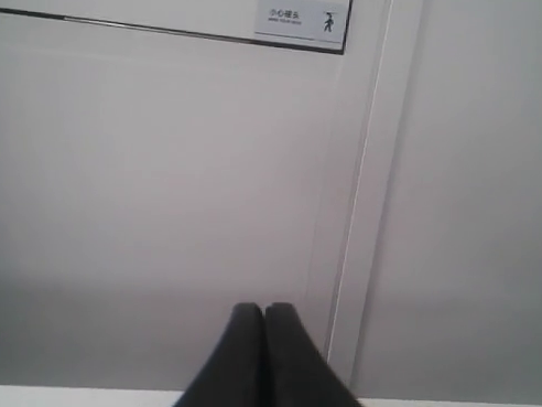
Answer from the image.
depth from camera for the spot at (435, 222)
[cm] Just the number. 104.0
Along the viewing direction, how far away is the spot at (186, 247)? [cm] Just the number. 100.8
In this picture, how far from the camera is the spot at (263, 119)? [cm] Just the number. 96.0
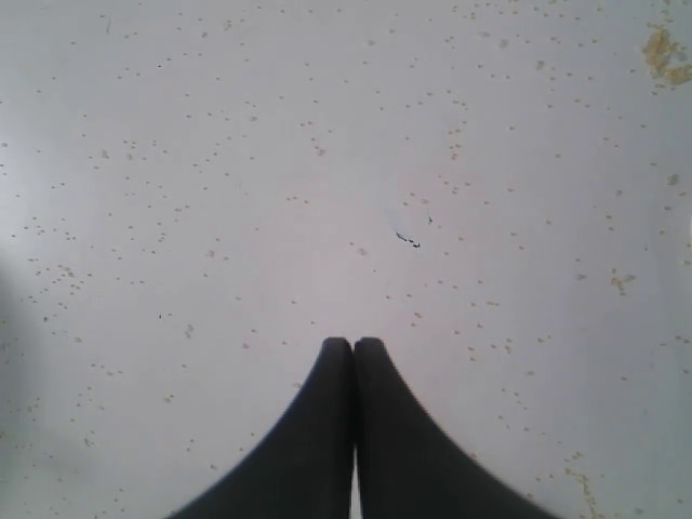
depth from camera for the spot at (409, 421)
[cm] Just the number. 8.2
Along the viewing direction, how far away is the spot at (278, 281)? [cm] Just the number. 31.8
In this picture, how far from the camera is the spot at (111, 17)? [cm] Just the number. 37.7
